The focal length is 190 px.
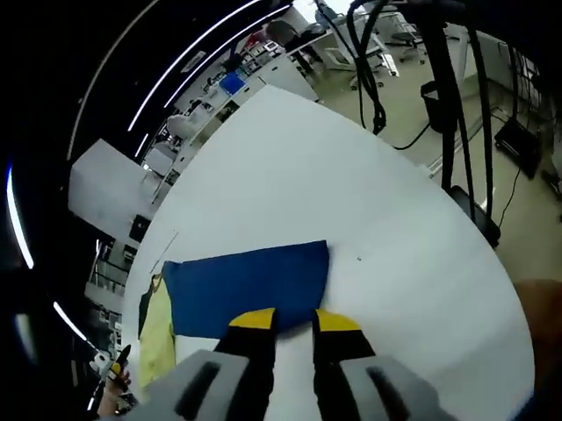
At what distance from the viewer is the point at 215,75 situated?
13.604ft

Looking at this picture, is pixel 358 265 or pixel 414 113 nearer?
pixel 358 265

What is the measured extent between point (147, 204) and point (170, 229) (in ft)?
8.572

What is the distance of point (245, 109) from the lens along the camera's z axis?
624 mm

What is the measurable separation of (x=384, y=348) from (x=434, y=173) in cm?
111.6

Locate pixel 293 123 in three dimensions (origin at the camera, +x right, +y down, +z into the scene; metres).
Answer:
(0.002, -0.178, 0.290)

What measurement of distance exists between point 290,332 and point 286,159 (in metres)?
0.213

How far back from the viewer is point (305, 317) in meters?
0.129

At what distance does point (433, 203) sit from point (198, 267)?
1.053ft

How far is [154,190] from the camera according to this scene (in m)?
2.092

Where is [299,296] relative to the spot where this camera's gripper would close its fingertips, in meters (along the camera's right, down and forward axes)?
(-0.006, 0.003, 0.014)

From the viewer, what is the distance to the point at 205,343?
7.37 inches

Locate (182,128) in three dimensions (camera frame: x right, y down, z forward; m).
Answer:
(-2.517, -2.193, 3.240)

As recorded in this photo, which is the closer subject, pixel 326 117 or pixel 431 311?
pixel 431 311

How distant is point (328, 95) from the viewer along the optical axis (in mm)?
1861

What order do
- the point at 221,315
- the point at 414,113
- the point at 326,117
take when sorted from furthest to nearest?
the point at 414,113, the point at 326,117, the point at 221,315

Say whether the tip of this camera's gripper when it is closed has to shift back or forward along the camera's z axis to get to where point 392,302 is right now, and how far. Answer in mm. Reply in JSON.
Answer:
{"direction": "back", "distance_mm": 28}

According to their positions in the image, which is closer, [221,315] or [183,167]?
[221,315]

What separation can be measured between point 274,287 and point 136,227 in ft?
9.874

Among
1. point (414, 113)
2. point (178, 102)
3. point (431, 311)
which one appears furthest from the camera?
point (178, 102)

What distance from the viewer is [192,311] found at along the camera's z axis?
0.765 ft

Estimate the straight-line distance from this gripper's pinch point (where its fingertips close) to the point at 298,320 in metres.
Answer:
0.022

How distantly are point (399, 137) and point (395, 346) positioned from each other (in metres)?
1.406

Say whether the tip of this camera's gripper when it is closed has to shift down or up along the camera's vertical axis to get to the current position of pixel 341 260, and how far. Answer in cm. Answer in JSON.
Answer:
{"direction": "up", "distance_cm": 2.8}

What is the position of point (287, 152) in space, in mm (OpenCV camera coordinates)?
(-8, -105, 254)

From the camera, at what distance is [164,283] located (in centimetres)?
35.2

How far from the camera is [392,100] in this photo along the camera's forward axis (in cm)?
125.5
